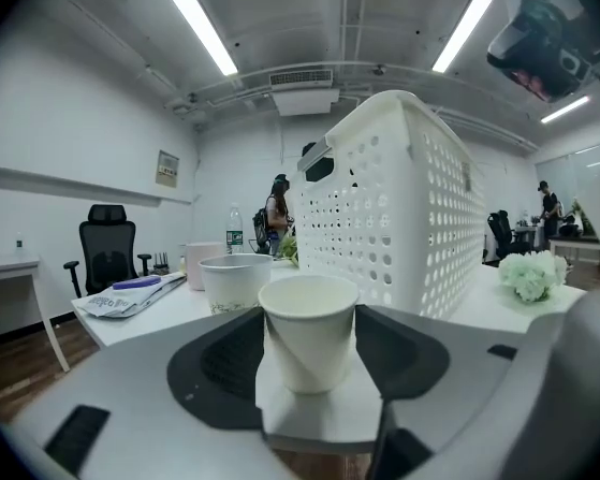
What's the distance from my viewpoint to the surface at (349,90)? 5.9 ft
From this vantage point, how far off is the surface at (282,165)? 8.4 ft
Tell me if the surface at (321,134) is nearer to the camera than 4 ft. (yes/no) no
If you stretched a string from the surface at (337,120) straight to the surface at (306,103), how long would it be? 2.2 ft
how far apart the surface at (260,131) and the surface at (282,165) 2.8 ft
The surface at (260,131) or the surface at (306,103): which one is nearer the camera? the surface at (306,103)
